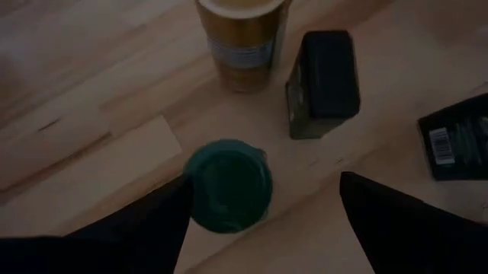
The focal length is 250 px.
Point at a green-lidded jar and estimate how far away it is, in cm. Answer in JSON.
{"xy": [228, 185], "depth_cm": 11.9}
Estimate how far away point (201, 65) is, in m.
0.245
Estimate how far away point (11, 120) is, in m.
0.244
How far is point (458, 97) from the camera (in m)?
0.230
